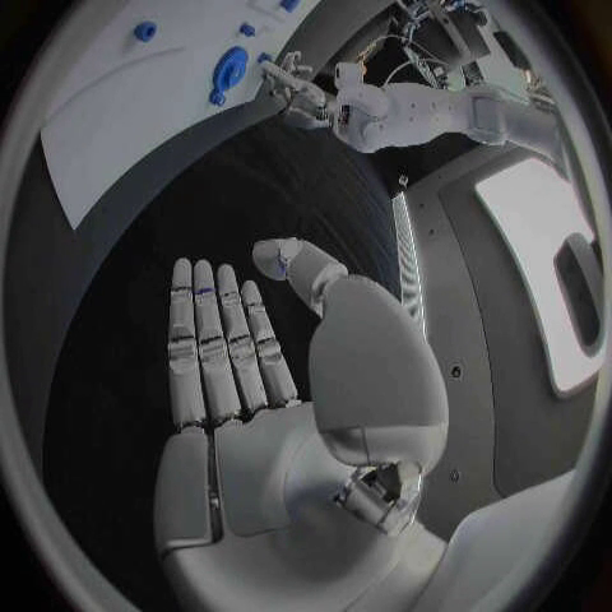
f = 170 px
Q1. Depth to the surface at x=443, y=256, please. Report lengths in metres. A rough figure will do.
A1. 1.43 metres

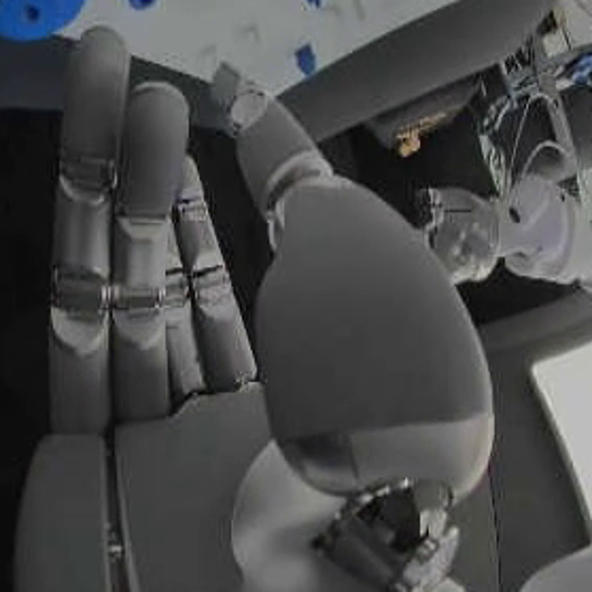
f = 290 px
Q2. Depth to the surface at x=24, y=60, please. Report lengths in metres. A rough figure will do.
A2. 0.11 metres

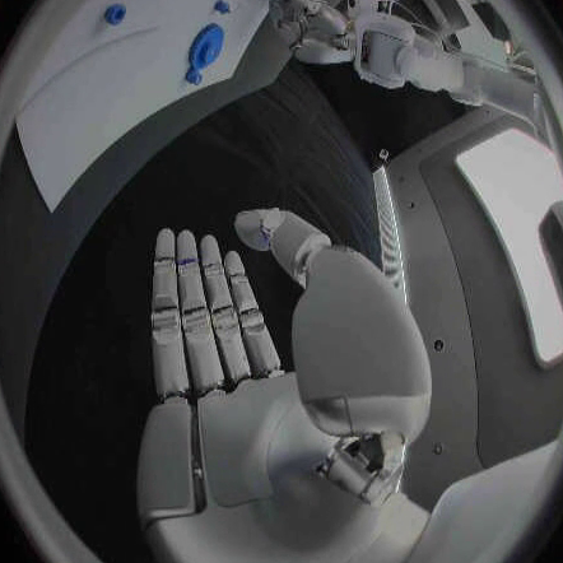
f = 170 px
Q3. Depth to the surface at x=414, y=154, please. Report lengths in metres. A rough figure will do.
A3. 1.81 metres

